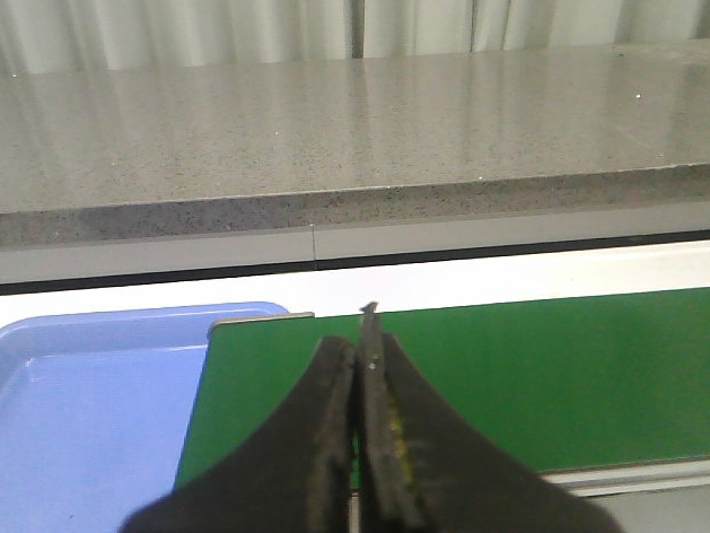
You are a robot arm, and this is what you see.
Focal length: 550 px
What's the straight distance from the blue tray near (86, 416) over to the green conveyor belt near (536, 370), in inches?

Somewhere around 13.2 inches.

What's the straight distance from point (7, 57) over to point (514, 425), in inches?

Somewhere around 44.7 inches.

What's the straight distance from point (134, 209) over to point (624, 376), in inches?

Somewhere around 17.7 inches.

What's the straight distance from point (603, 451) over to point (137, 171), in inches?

Somewhere around 20.7 inches.

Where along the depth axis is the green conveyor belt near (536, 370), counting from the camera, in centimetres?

Estimated at 36.8 centimetres.

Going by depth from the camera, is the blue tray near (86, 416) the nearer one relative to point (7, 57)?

Yes.

